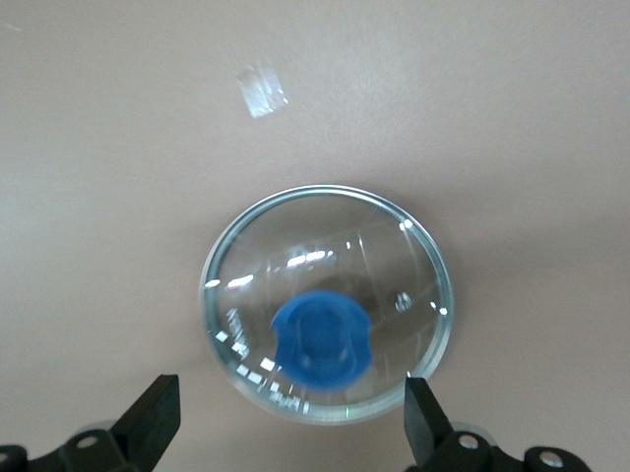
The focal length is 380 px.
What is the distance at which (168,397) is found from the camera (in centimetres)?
13.9

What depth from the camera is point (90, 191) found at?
0.838 feet

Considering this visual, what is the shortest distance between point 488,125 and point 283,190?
133mm

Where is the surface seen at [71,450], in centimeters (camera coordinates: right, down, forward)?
(-6.5, 5.6, 10.0)

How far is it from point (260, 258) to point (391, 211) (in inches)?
3.60

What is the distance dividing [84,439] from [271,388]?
0.605 feet

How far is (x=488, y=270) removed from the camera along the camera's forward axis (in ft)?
0.824

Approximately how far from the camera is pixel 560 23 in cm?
21.8

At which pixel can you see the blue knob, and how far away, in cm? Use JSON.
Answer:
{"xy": [320, 339], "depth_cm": 21.7}

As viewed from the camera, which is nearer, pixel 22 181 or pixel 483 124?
pixel 483 124

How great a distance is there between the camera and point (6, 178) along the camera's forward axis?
0.257 metres

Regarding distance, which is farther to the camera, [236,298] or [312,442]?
[312,442]

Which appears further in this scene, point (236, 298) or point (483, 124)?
point (236, 298)

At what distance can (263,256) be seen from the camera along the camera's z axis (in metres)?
0.256

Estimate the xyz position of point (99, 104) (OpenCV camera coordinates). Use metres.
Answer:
(-0.140, -0.087, 0.243)

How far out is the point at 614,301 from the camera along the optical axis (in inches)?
9.85

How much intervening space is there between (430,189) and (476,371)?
0.437ft

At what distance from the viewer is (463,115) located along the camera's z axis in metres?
0.232
